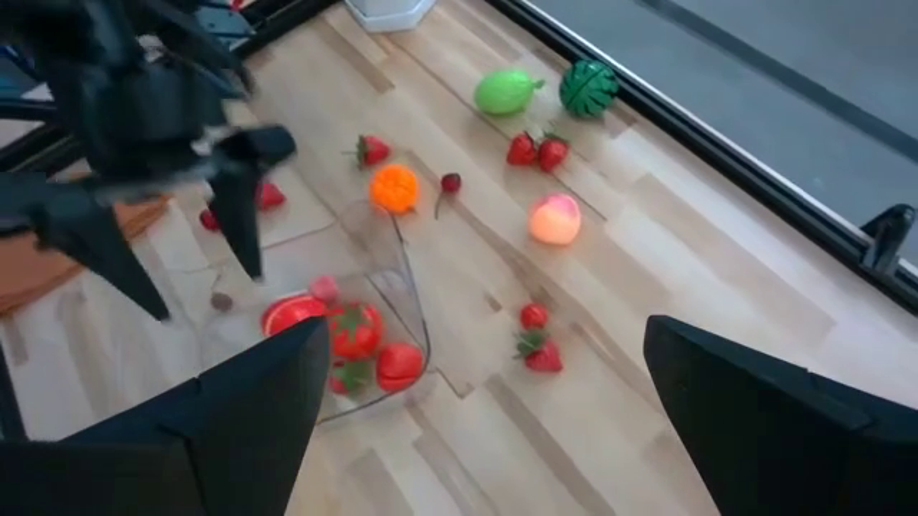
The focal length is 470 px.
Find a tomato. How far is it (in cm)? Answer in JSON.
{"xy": [355, 320], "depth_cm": 42.1}
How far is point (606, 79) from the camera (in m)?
0.499
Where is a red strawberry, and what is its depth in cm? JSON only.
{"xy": [552, 149], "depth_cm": 50.2}
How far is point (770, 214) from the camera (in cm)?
46.9
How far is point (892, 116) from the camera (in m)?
1.525
